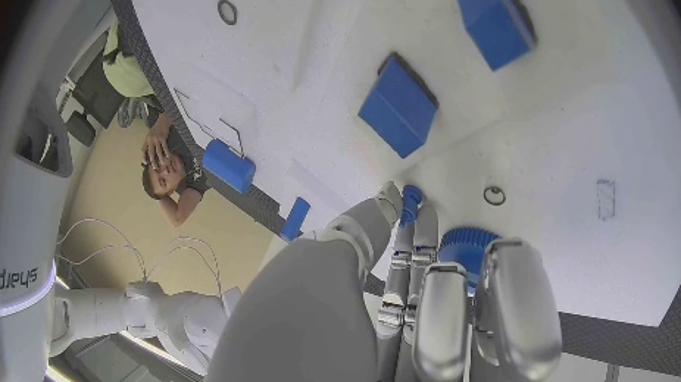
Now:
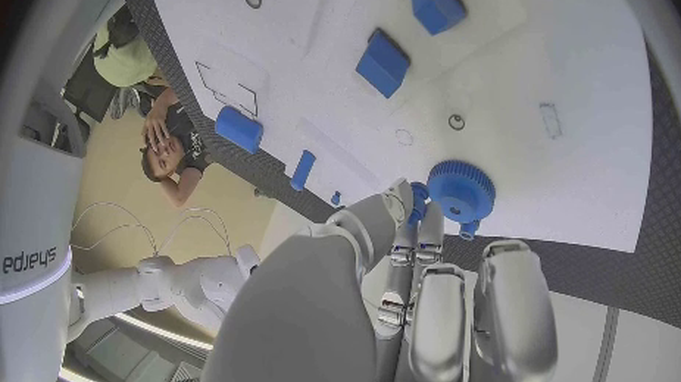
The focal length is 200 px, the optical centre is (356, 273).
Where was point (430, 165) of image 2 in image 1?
[449, 228]
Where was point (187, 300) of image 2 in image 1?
[170, 339]
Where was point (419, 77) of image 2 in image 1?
[449, 132]
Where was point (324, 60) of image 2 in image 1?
[318, 96]
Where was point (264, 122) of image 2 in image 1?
[254, 160]
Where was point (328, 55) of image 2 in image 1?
[324, 88]
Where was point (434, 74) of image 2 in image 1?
[475, 130]
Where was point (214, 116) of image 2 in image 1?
[204, 146]
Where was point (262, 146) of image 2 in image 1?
[255, 183]
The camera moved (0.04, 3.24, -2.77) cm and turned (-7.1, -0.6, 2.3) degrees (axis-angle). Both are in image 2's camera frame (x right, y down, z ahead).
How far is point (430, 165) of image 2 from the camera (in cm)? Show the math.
In image 1: (449, 228)
Lens distortion: too large to triangulate
Depth by eye ≈ 15.3 cm
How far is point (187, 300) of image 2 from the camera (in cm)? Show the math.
In image 1: (170, 339)
Lens distortion: too large to triangulate
Depth by eye ≈ 28.7 cm
